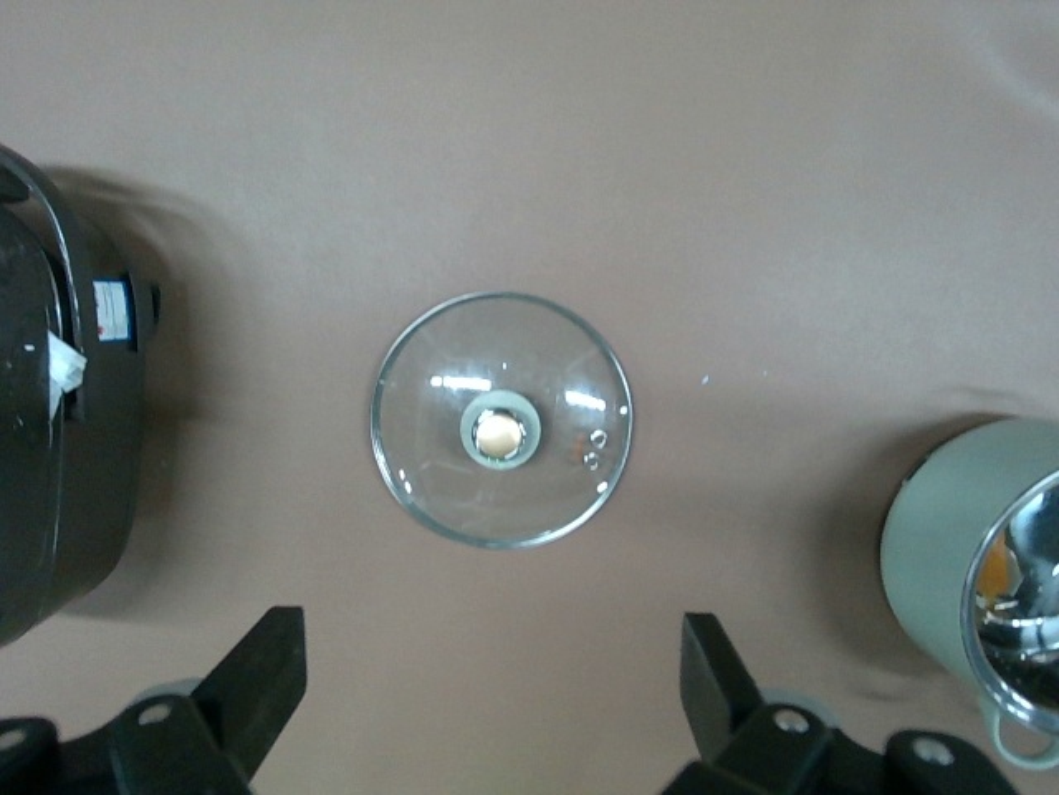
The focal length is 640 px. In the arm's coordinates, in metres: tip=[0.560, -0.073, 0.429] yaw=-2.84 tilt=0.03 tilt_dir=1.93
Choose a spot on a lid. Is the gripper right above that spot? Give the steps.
Lid: at (502, 406)
Where the gripper would land: (522, 427)
Error right in the picture ≈ -0.017 m
Error up in the picture ≈ 0.017 m
Picture right, in the arm's axes = (cos(yaw), sin(yaw)) = (cos(-2.84), sin(-2.84)) = (-0.955, -0.297)
Picture up, in the arm's axes = (-sin(yaw), cos(yaw)) = (0.297, -0.955)
Move = error right × picture right + error up × picture up = -0.017 × (-0.955, -0.297) + 0.017 × (0.297, -0.955) = (0.021, -0.011) m
New position = tip + move = (0.560, -0.073) + (0.021, -0.011) = (0.581, -0.084) m
Length of the move = √(0.021² + (-0.011)²) = 0.024 m
Lined up (within 0.02 m)? 0.024 ≥ 0.02, so no
